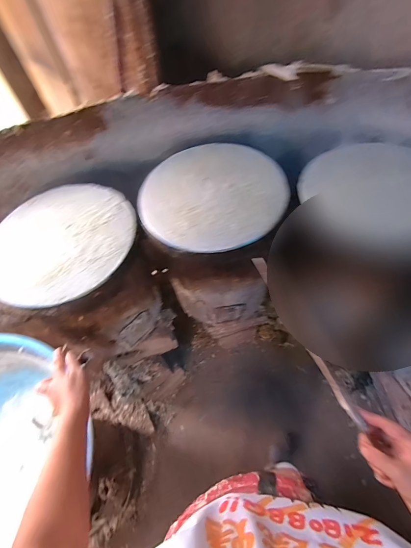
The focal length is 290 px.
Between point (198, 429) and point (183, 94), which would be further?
point (198, 429)

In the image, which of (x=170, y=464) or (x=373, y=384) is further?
(x=170, y=464)

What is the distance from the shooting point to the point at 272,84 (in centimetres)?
78.8

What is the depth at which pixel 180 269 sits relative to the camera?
0.824m

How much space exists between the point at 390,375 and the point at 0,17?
8.167ft

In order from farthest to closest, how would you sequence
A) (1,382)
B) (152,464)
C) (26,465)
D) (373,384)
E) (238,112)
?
(152,464) → (373,384) → (238,112) → (1,382) → (26,465)

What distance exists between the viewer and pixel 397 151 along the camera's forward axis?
0.760m

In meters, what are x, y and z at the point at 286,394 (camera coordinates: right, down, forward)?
(0.377, 0.561, 1.340)

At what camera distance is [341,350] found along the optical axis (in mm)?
1238

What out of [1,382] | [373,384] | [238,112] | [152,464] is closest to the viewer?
[1,382]

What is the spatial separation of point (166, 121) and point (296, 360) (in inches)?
43.89

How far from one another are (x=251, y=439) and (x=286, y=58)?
60.08 inches

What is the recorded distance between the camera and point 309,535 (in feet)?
0.883

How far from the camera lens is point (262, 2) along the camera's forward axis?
0.995 m

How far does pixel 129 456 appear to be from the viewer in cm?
106.4

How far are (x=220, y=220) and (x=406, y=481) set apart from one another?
0.561 m

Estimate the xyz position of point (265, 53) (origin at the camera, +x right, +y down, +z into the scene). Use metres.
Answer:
(0.229, -0.851, 1.111)

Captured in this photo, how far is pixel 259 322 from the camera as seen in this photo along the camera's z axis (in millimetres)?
1152

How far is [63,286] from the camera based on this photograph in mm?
640

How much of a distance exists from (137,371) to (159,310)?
0.267 metres

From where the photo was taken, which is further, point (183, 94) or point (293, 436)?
point (293, 436)

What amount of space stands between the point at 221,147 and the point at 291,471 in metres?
0.880

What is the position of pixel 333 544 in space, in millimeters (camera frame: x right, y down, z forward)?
(116, 245, 262)
